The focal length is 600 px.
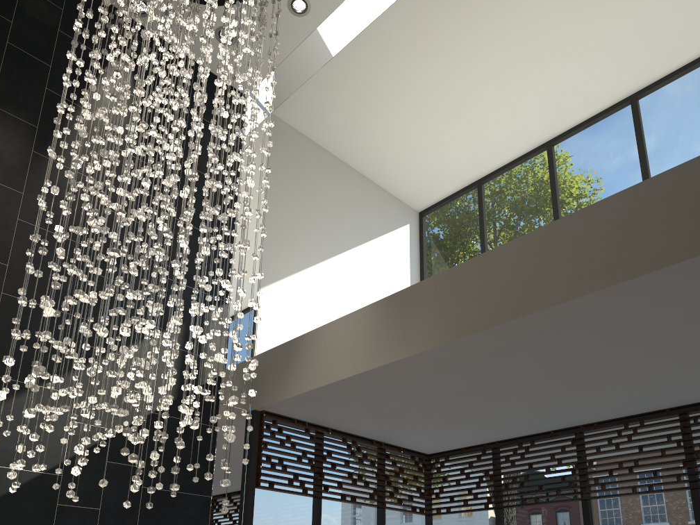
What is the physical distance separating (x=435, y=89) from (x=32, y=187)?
3.70 metres

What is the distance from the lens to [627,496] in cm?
463

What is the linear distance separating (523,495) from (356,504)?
1570mm

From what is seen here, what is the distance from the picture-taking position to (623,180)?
19.5 ft

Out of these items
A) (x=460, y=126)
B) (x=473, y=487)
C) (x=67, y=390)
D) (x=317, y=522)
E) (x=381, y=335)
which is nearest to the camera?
(x=67, y=390)

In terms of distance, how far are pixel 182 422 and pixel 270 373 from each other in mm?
1909

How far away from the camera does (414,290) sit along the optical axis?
4028 millimetres

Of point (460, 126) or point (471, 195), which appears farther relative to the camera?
point (471, 195)

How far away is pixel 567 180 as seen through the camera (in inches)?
253

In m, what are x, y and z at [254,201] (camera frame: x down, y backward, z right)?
(-0.54, -5.90, -0.89)

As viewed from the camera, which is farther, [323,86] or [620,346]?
[323,86]

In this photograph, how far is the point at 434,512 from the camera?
5895 mm

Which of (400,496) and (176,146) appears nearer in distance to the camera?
(176,146)

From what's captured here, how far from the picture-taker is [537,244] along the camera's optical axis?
3446mm

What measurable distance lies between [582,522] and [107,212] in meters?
4.35

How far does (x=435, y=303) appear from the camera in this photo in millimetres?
3843

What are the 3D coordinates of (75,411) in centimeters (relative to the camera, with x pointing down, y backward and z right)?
(75, -299, -142)

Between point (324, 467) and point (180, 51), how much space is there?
3.32m

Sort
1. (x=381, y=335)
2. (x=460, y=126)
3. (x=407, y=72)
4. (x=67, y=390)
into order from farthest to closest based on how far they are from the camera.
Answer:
(x=460, y=126)
(x=407, y=72)
(x=381, y=335)
(x=67, y=390)

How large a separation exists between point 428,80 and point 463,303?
10.3 ft

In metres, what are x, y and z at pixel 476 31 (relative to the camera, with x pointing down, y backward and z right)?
(-1.91, -5.73, 1.08)

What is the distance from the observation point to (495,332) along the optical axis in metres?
3.49

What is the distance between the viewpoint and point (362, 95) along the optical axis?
20.8 ft
